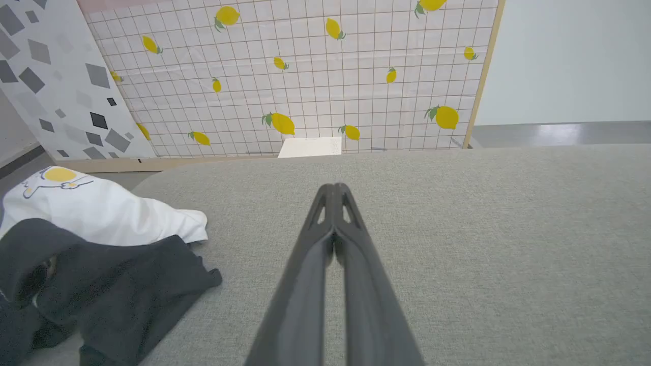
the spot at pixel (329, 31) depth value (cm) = 76.4
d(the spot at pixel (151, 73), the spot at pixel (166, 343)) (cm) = 95.7
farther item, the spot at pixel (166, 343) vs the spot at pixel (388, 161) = spot at pixel (388, 161)
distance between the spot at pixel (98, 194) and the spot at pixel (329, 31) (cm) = 74.3
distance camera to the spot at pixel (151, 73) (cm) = 87.2
